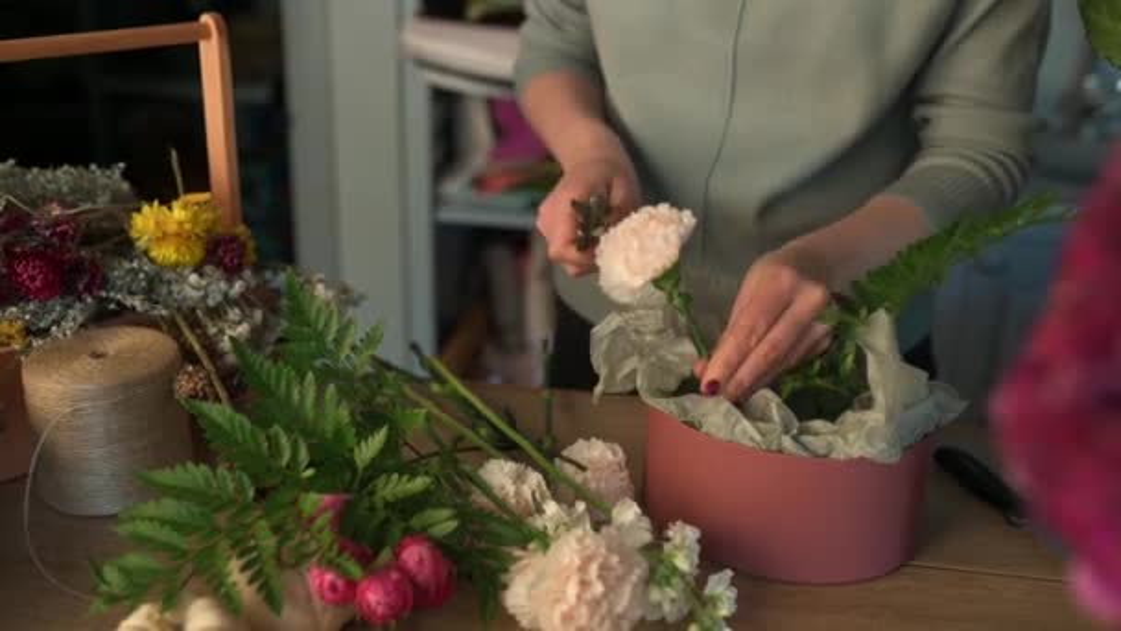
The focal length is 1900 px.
Is pixel (839, 76) or the roll of string the nearer one?
=> It's the roll of string.
Is it the case that the white tissue paper is closer to the camera than pixel (978, 0)? Return a boolean.
=> true
depth from camera for pixel (336, 338)
=> It's 1.24 metres away.
Let me check the distance from the roll of string at (102, 421) to the white tissue paper at (766, 417).
=> Somewhere around 0.43 metres.
